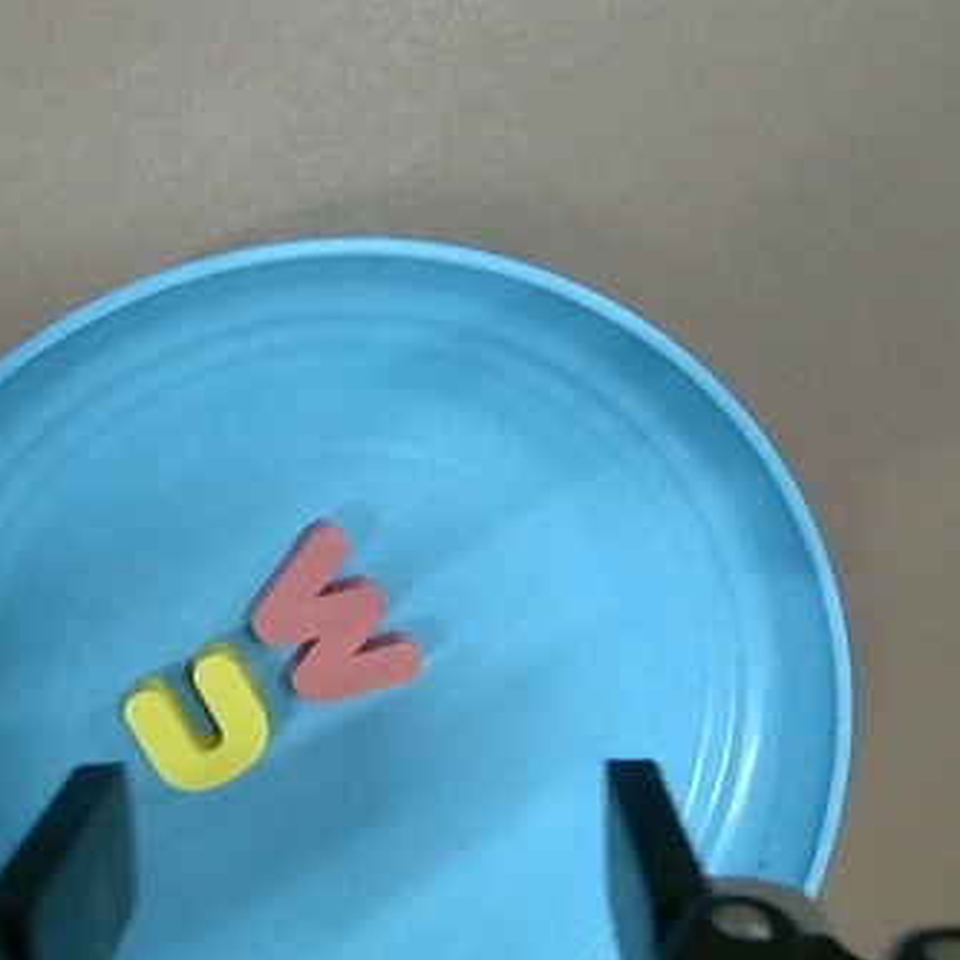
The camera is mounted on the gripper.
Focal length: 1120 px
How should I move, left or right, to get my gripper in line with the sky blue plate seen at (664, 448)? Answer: Right.
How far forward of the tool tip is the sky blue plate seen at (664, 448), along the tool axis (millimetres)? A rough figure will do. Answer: 61 mm.
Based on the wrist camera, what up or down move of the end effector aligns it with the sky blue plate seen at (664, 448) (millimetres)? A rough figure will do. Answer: Up 42 mm.
